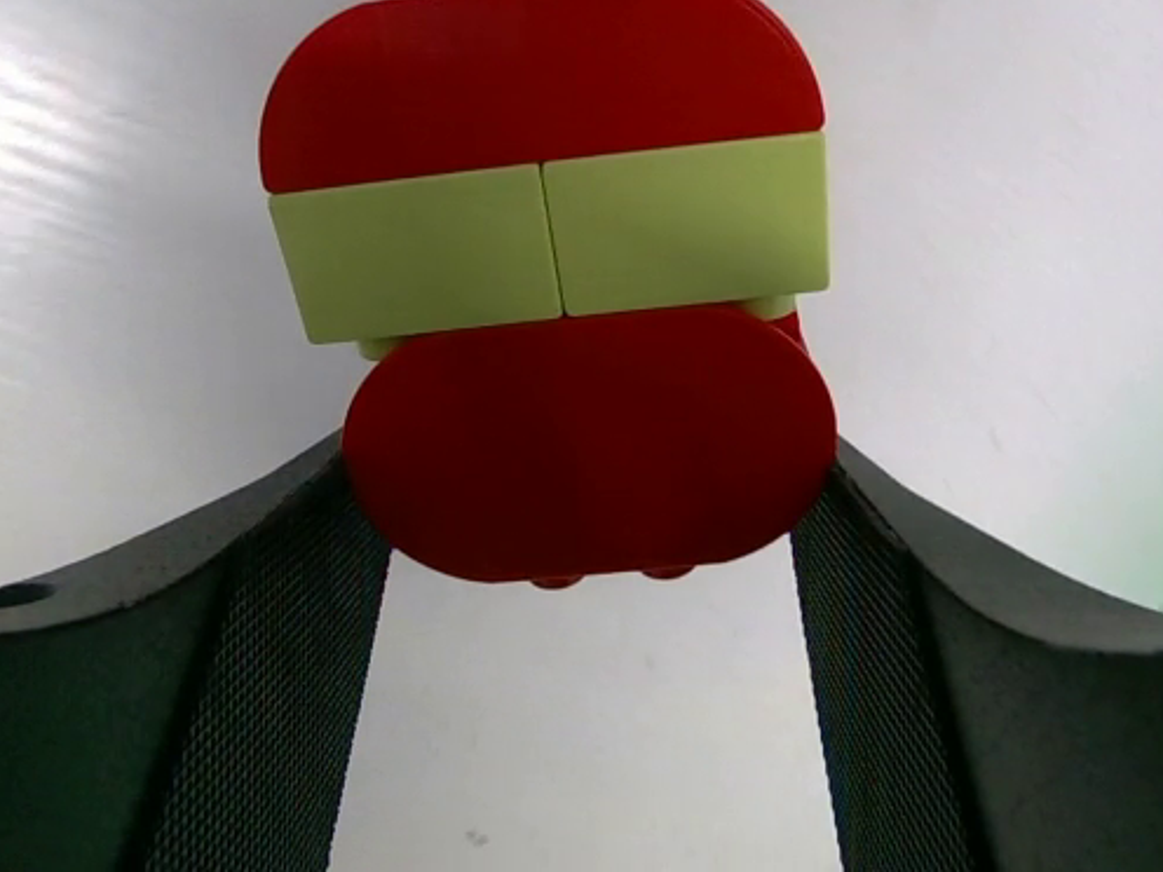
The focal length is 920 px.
Suppose a coordinate system puts the lego at (688, 226) at a higher x than the yellow-green brick at (427, 251). Toward which image side, left or right, does x increase? right
In a horizontally flipped copy of this photo, which side would the lego at (688, 226) be on compared with the yellow-green brick at (427, 251), right or left? left
